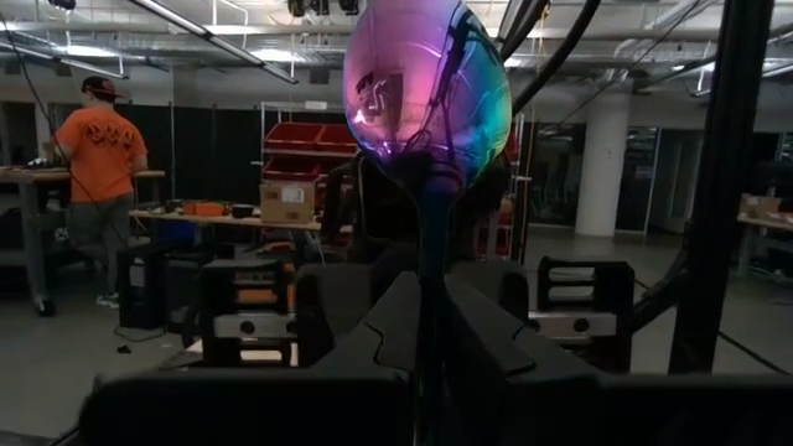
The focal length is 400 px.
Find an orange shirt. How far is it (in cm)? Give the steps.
Location: (103, 138)
Opposite edges: (91, 107), (115, 197)
Size in pixels = sqrt((115 - 91)^2 + (197 - 107)^2) = 93 px
Physical size ≈ 63.4 cm
Depth = focal length * physical size / size in pixels = 400 * 63.4 / 93 = 272.7 cm
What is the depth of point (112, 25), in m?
4.15
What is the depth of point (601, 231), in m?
4.91
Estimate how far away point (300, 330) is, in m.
0.16
